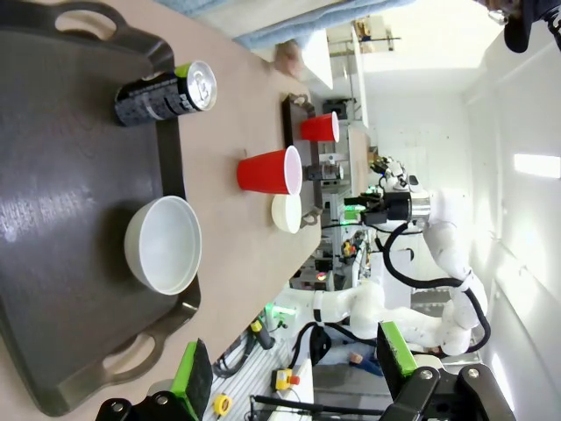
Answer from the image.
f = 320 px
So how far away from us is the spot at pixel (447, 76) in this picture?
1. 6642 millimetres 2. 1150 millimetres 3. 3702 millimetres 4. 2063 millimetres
3
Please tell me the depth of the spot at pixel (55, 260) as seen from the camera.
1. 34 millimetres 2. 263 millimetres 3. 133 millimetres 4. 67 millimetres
2
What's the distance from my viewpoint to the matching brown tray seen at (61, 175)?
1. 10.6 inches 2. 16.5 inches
1
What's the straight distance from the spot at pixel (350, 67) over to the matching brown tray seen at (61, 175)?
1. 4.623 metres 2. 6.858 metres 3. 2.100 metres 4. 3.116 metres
1
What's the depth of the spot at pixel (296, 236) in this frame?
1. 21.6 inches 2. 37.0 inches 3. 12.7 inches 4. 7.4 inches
2
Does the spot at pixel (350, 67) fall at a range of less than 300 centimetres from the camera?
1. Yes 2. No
2
